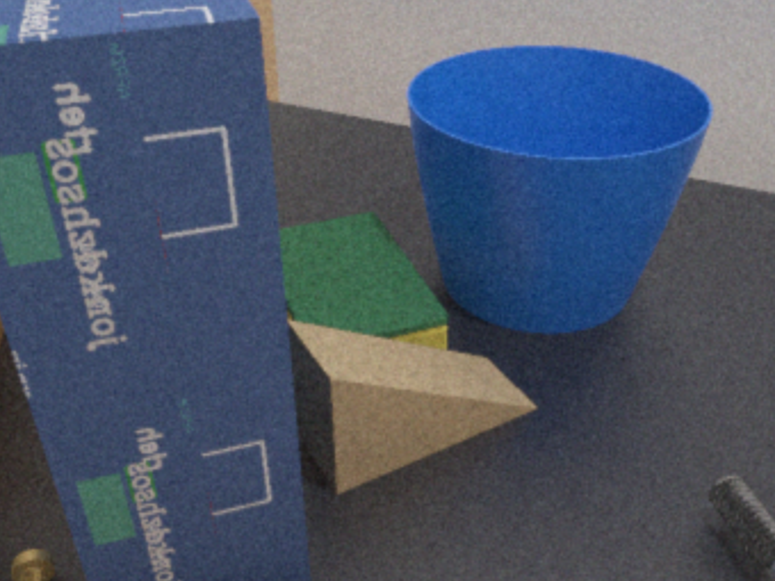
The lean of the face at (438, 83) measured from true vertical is 7 degrees.
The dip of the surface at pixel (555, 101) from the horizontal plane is 80 degrees.
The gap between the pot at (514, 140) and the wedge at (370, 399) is 0.028 m.
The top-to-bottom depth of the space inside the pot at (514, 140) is 0.112 m.
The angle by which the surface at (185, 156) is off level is 90 degrees.
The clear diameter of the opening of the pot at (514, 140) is 0.150 m.
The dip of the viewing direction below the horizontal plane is 36 degrees.
